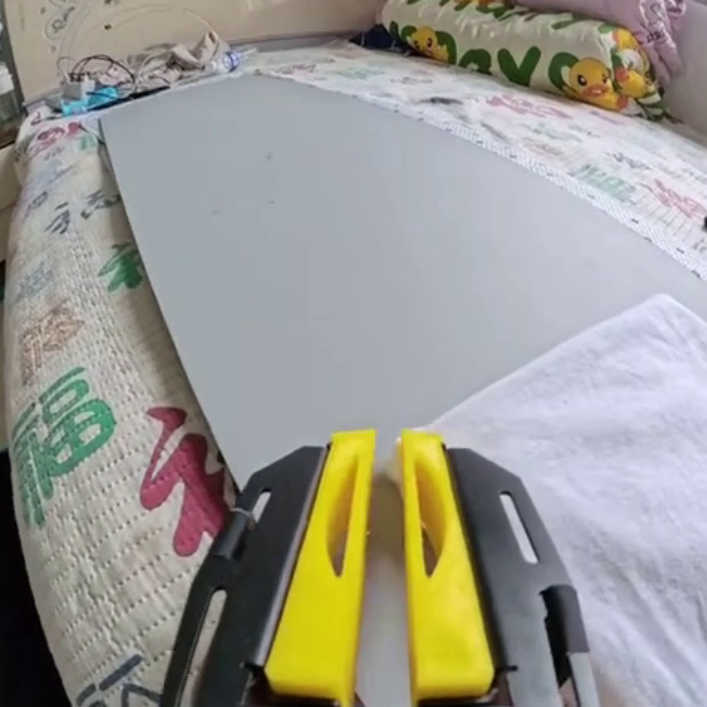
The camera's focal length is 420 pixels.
Let me know the depth of the grey board at (319, 249). Report lengths in meters.
=> about 0.463 meters
which is nearer, pixel (247, 97) or pixel (160, 87)
=> pixel (247, 97)
Is pixel (451, 276) more distant from the camera than 0.2 meters?
=> yes
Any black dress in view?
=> no
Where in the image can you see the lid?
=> not found
